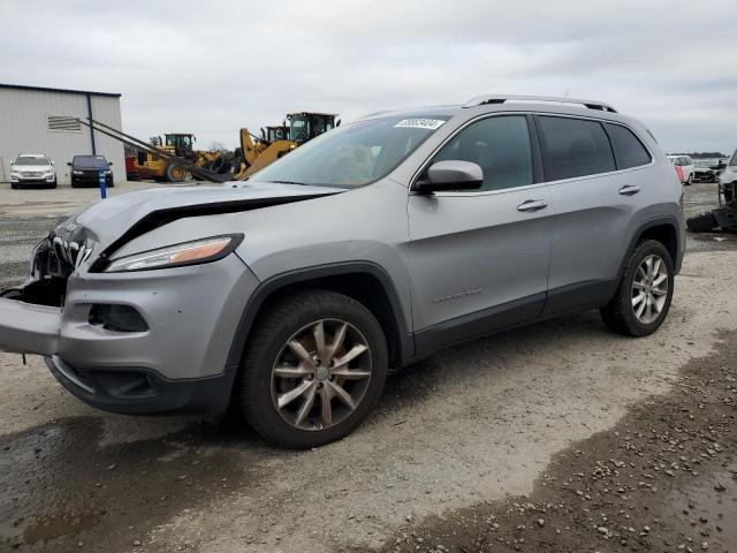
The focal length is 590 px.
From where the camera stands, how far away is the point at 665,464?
2738 millimetres

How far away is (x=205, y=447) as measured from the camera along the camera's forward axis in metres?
2.92

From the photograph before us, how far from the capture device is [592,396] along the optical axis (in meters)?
3.49

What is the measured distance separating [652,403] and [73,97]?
39.2 m

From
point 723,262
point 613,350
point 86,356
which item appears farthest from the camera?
point 723,262

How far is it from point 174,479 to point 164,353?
638 mm

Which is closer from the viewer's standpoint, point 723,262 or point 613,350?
point 613,350

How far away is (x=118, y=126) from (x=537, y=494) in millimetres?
40161

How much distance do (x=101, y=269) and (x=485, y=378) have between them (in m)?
2.38

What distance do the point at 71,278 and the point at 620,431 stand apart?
9.01ft

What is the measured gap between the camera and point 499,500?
2.47m

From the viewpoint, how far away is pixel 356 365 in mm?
2959

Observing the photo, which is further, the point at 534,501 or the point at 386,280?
the point at 386,280

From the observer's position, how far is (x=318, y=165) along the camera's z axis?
3.69m

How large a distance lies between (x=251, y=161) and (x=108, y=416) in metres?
21.6

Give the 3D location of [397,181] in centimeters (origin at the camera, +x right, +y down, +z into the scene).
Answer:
(15, -50, 311)

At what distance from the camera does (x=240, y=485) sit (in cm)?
258

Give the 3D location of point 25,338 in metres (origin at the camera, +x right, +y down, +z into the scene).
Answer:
(-1.48, 0.27, 2.55)

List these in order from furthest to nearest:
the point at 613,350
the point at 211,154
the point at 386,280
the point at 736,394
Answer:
the point at 211,154 > the point at 613,350 > the point at 736,394 > the point at 386,280

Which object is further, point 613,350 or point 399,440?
point 613,350

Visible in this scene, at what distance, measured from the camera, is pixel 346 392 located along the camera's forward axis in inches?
115

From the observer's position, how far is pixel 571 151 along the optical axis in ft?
13.2

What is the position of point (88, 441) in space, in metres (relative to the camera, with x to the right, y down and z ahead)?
(-1.43, 0.84, 3.01)
